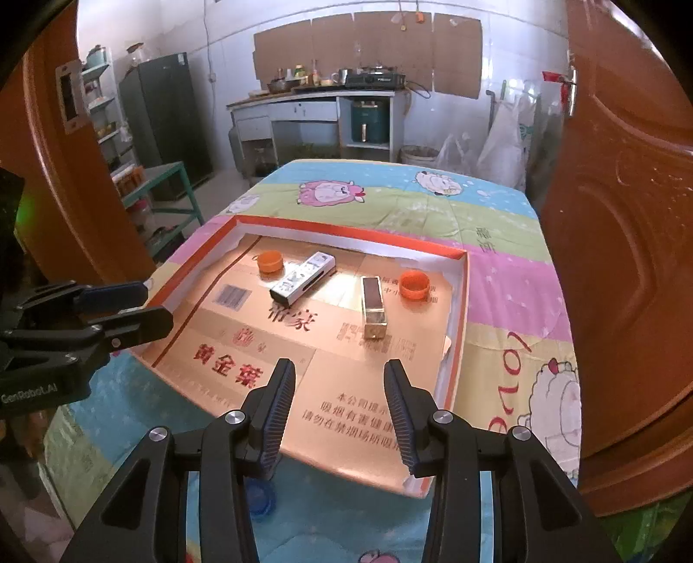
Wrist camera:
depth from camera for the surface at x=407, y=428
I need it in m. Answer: 0.076m or so.
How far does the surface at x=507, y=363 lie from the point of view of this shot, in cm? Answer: Looks like 20.0cm.
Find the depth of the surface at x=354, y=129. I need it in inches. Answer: Its depth is about 57.8in.
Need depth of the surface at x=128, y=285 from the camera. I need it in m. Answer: It's 0.147m away.
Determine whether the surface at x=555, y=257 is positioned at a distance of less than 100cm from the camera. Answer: yes
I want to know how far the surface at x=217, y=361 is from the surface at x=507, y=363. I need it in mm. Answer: Around 262mm, point to point.
